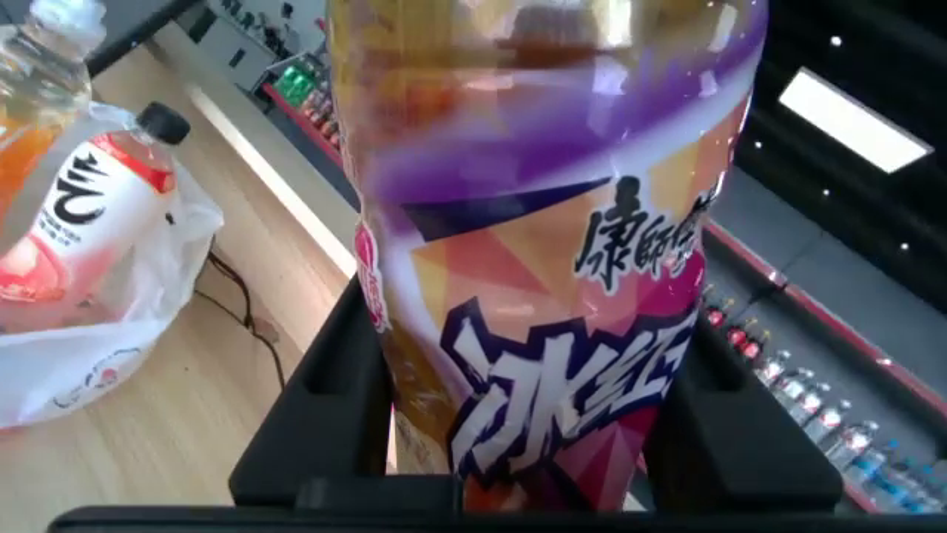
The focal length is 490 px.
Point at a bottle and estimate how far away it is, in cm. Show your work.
Position in the image: (110, 193)
Opposite edges: (34, 302), (171, 111)
Size in pixels = √((171 − 34)² + (302 − 111)²) = 235 px
Real size ≈ 16.4 cm
Distance = focal length × real size / size in pixels = 490 × 16.4 / 235 = 34.2 cm
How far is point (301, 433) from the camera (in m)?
0.074
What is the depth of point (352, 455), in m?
0.070
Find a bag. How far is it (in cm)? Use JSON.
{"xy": [67, 361], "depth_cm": 32.6}
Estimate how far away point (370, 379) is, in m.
0.084
